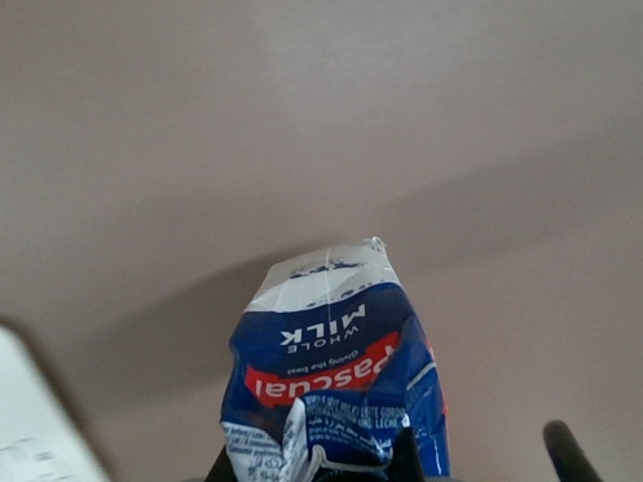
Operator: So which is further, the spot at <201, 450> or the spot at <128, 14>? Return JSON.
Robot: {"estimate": "spot at <201, 450>"}
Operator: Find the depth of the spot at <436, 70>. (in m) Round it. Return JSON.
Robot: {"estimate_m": 0.44}
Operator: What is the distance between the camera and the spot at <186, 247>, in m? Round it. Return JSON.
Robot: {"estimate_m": 0.45}
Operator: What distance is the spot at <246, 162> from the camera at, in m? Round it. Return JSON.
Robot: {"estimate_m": 0.44}
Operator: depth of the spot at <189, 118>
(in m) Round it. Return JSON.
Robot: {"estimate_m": 0.42}
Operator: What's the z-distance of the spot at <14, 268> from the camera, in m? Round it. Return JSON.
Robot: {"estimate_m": 0.43}
